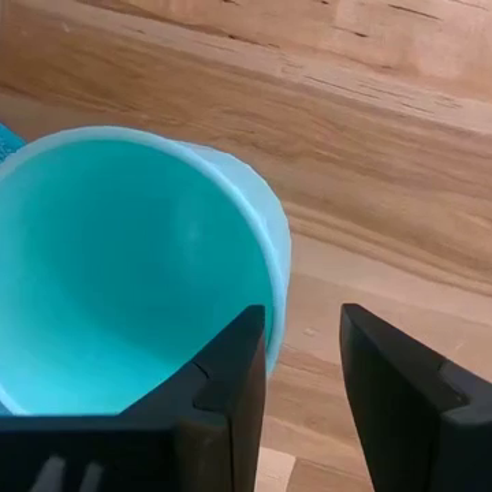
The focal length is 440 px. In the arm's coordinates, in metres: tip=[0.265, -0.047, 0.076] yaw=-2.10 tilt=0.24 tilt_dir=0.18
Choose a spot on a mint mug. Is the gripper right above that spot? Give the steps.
Mint mug: at (115, 267)
Spot straight below the gripper: (321, 249)
Offset right in the image ≈ -0.075 m
Offset up in the image ≈ 0.000 m
Image right, in the arm's axes = (cos(yaw), sin(yaw)) = (cos(-2.10), sin(-2.10)) = (-0.505, -0.863)
Image up, in the arm's axes = (-sin(yaw), cos(yaw)) = (0.863, -0.505)
Move = offset right * image right + offset up * image up = -0.075 * (-0.505, -0.863) + 0.000 * (0.863, -0.505) = (0.038, 0.065) m
Goal = tip + move = (0.265, -0.047) + (0.038, 0.065) = (0.303, 0.018) m
Distance to move = sqrt(0.038^2 + 0.065^2) = 0.075 m
Lined up (within 0.02 m)? 0.075 >= 0.02, so no
